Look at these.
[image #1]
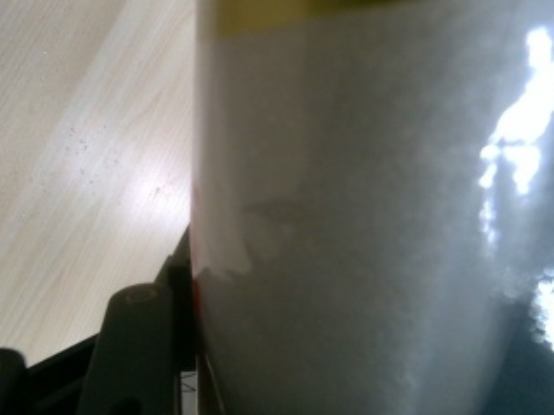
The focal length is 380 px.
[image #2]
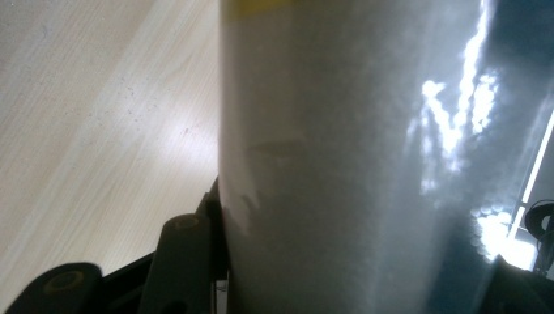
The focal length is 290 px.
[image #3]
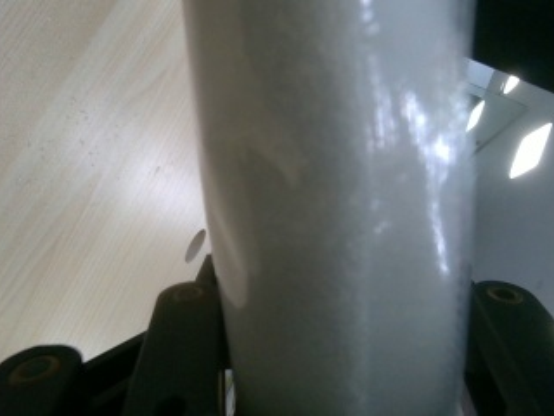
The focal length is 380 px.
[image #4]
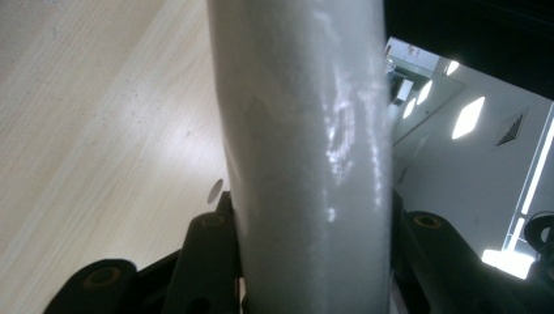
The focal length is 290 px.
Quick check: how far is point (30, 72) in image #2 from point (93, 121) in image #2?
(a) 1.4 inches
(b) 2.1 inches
(b)
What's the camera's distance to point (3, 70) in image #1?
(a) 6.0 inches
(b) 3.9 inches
(a)
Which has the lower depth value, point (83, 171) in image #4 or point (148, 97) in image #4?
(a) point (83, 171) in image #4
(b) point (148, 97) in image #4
(a)
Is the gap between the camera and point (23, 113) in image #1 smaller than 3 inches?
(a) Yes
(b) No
(b)
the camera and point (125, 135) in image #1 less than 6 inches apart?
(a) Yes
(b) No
(b)
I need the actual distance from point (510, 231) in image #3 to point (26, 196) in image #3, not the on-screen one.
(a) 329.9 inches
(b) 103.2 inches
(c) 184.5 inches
(b)
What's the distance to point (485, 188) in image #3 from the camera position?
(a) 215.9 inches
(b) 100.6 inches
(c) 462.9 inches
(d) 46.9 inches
(b)
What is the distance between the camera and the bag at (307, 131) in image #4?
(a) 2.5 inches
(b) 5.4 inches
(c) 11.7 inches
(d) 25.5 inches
(a)
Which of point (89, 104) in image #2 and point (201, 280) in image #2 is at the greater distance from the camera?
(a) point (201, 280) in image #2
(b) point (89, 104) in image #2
(b)
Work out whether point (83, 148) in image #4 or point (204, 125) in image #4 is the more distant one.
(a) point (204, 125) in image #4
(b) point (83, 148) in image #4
(a)
